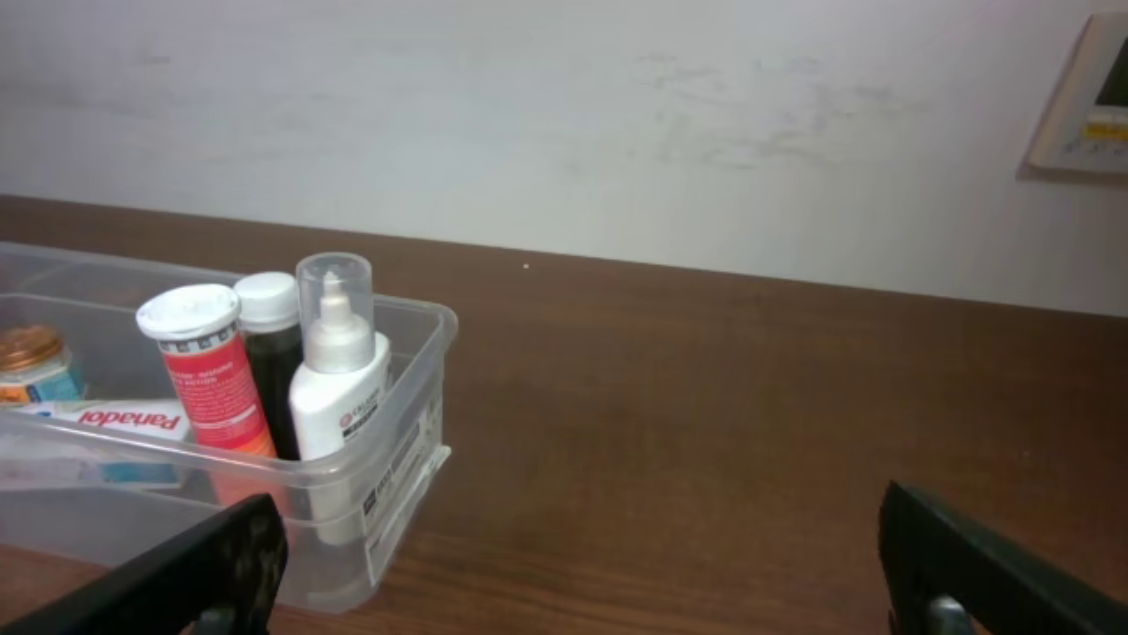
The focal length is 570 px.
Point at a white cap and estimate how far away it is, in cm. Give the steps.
Pixel: (268, 290)
Edges: (264, 274), (271, 330)
Apparent size = √((271 - 264)² + (330 - 274)²) = 56 px
Real size ≈ 2.8 cm
Distance = focal length · real size / apparent size = 570 · 2.8 / 56 = 28.5 cm
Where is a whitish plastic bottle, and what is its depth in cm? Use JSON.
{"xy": [339, 388], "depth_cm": 24.5}
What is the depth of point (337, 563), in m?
0.233
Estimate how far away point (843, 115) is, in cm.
53.6
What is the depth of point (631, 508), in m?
0.319
